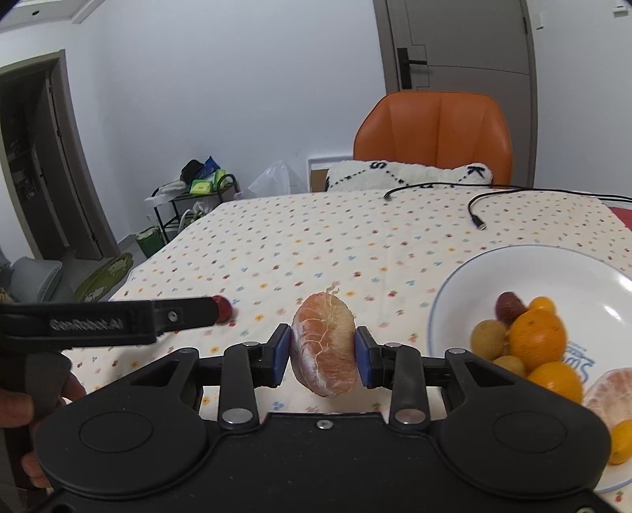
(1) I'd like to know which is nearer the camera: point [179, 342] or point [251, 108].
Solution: point [179, 342]
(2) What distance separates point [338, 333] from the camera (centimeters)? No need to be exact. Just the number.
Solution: 12
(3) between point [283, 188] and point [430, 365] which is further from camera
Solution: point [283, 188]
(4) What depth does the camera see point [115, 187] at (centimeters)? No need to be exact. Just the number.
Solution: 214
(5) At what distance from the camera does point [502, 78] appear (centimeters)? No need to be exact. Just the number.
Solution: 118
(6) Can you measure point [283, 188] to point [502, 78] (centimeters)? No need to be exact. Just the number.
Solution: 141
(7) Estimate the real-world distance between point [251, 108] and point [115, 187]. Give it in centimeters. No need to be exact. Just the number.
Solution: 158
